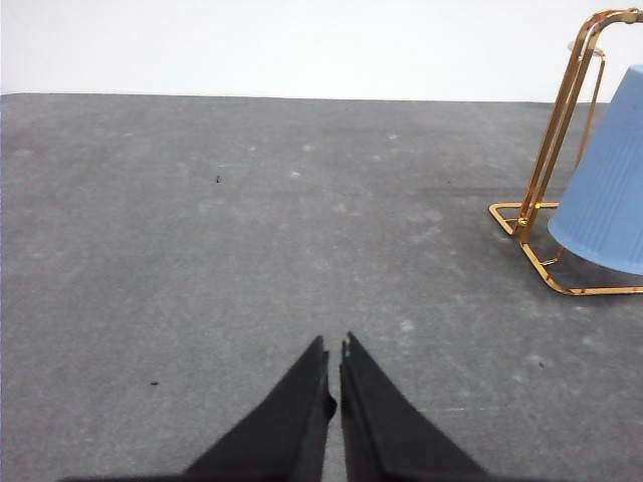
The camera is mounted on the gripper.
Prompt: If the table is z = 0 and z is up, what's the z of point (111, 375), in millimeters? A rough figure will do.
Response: 0 mm

